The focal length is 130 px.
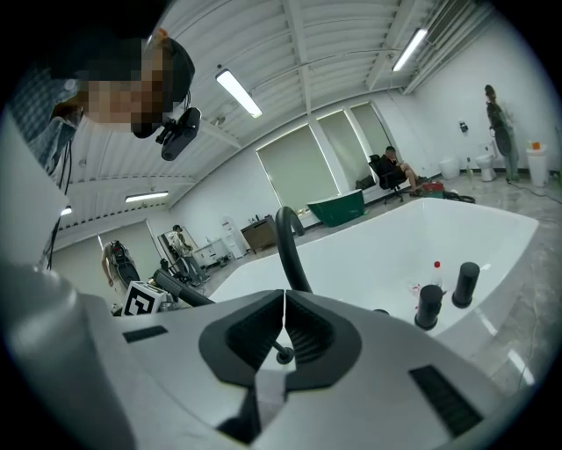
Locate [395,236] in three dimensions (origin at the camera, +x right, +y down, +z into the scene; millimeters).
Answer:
(711, 85, 680)

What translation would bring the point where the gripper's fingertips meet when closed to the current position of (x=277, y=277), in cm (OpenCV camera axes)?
(-3.9, 34.5, 82.2)

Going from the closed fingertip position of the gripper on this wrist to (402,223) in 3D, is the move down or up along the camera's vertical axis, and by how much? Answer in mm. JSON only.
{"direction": "up", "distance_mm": 52}

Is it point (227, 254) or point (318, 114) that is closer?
point (318, 114)

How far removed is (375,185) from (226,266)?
14.561ft

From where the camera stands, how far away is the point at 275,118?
265.5 centimetres

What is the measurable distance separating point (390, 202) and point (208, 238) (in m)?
5.135

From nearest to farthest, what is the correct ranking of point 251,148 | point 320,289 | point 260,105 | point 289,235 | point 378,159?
point 289,235, point 320,289, point 260,105, point 378,159, point 251,148

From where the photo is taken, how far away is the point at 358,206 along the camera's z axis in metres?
2.466

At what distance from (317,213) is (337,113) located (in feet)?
8.734

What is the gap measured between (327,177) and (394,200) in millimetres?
1670

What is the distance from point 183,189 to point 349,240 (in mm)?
4717

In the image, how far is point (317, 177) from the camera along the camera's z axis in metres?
3.161

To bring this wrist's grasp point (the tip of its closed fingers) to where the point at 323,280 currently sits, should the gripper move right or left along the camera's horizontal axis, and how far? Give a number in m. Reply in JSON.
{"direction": "right", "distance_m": 0.286}

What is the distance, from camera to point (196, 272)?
113.06 inches

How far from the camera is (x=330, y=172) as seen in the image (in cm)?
307.2

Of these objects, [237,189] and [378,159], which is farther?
[237,189]

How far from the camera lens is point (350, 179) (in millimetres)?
2984

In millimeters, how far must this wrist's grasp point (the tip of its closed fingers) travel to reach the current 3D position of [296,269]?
71

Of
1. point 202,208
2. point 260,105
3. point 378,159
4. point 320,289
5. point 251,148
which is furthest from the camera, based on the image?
point 202,208

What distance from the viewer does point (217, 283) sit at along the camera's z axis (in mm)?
2481

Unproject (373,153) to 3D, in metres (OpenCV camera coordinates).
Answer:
(2.219, -1.722, 2.623)

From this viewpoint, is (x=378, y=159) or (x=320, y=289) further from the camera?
(x=378, y=159)

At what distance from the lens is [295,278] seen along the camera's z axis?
0.565 ft

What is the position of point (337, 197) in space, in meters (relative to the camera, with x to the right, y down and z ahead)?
(1.124, -0.541, 2.571)

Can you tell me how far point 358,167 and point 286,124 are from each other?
7.002 ft

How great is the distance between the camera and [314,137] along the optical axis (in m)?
2.921
